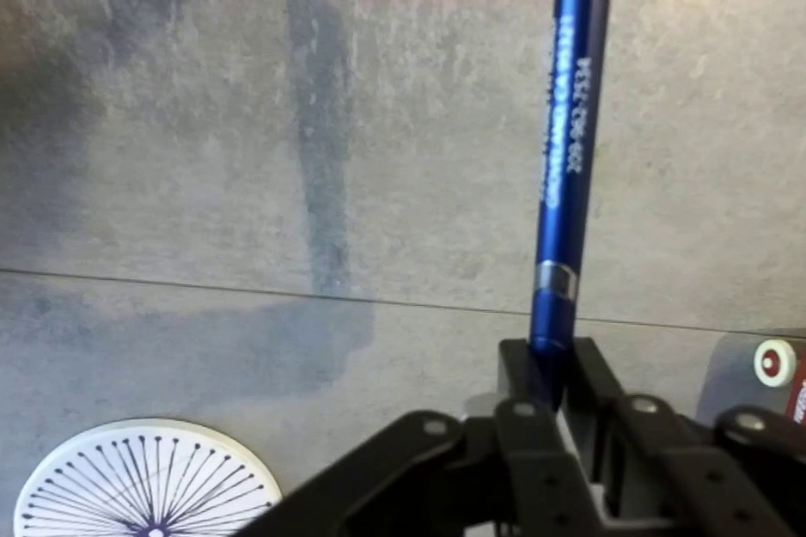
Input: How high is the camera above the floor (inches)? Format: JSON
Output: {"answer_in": 8.9}
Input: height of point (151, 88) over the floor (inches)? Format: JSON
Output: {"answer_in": 0.0}
